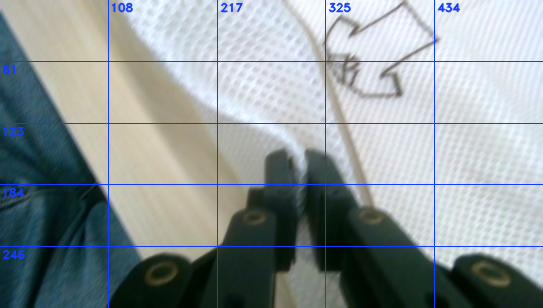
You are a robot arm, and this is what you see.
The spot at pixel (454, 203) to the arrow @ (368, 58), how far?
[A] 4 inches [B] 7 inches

A

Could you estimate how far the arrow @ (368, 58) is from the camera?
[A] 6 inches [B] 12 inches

A

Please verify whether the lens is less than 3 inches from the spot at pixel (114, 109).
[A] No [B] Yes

A

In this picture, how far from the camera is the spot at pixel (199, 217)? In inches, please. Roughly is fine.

6 inches

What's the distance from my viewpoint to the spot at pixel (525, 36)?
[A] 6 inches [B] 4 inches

A

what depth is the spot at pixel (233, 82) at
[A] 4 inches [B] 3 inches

A

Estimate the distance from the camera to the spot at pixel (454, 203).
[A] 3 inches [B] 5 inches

B

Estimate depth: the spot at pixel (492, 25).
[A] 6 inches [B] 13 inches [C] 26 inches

A

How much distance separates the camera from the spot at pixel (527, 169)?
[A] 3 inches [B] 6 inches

B

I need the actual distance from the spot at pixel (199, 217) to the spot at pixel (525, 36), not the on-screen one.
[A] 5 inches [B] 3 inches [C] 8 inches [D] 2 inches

C

